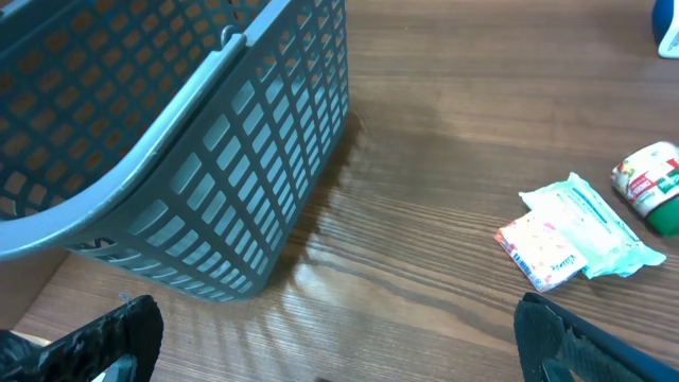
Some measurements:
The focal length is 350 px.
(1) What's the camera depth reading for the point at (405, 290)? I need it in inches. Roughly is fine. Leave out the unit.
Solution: 16
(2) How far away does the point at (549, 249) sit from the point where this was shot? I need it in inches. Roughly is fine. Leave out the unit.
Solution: 14
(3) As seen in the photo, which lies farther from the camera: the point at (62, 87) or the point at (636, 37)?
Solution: point at (636, 37)
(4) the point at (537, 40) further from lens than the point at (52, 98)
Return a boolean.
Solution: True
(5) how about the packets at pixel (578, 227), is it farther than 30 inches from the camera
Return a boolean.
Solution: False
